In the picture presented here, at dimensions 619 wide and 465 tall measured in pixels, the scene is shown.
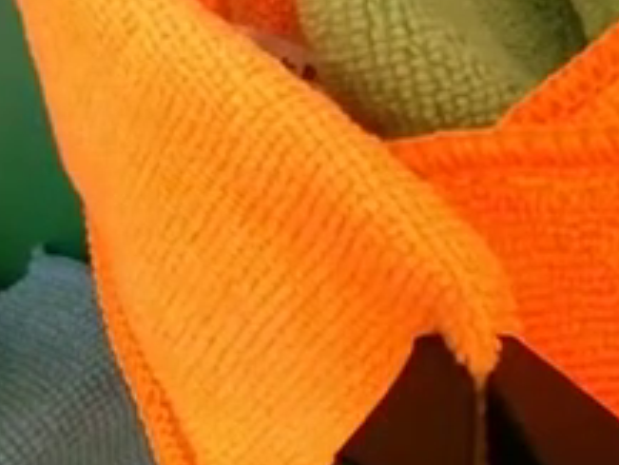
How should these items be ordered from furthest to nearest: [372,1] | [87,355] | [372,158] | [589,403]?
[87,355]
[372,1]
[372,158]
[589,403]

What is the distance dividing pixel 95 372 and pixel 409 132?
7.5 cm

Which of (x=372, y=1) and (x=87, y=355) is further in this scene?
(x=87, y=355)

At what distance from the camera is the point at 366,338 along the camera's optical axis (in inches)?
4.16

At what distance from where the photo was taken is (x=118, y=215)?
125 mm

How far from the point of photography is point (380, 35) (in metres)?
0.126

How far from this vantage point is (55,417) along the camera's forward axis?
0.533 ft

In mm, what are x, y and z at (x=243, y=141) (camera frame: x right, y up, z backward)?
(-7, 11, -108)

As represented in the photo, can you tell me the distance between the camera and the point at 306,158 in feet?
0.342

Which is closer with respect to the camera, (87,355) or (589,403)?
(589,403)

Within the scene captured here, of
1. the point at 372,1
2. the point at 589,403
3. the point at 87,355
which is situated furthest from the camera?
the point at 87,355

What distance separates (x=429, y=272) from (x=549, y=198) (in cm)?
2.5

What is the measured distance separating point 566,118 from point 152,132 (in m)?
0.052

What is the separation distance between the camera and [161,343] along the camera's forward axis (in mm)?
126

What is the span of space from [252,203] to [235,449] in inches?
1.34

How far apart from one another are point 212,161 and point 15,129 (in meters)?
0.091

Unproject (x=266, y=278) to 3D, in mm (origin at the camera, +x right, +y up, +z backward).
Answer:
(-5, -6, -112)

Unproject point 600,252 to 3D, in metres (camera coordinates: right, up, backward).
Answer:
(0.037, -0.003, -0.114)

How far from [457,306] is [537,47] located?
2.40 inches

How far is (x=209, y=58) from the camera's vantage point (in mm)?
108

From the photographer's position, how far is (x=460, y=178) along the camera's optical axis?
0.386 ft

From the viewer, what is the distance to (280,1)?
0.474ft
